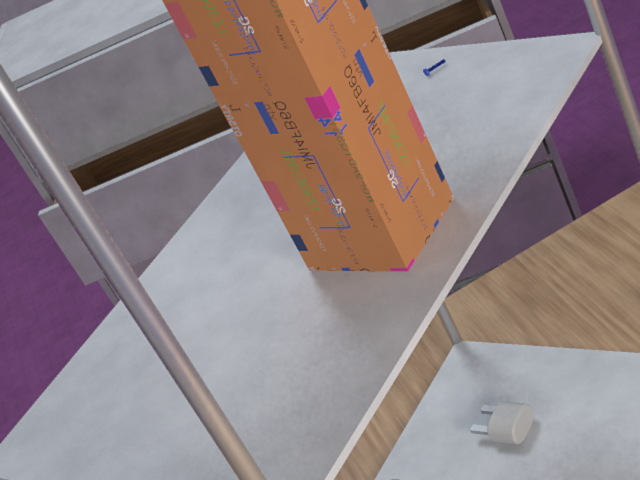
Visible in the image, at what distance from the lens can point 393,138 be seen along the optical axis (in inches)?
28.29

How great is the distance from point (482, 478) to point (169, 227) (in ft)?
3.59

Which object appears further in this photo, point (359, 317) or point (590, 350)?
point (590, 350)

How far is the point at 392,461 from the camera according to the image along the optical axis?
1.08 m

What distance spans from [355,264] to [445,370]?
1.360 ft

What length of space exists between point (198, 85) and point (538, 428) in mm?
1102

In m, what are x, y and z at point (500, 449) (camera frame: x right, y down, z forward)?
(0.147, 0.170, 1.035)

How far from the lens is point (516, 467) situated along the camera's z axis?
3.320 feet

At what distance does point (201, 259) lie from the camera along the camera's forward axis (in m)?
0.84

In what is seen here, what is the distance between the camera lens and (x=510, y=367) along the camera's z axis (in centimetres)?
110.7

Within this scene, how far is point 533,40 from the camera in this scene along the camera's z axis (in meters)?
0.89

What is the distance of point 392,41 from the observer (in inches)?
86.62

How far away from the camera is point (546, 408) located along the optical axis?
105.0 cm

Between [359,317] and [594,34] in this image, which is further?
[594,34]

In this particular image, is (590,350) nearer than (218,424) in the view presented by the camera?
No

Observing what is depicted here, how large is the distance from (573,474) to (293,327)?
0.35 meters

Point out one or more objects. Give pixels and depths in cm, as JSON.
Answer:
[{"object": "plug", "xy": [506, 422], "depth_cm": 102.4}]

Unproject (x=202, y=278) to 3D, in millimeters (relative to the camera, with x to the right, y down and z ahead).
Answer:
(-76, 25, 820)
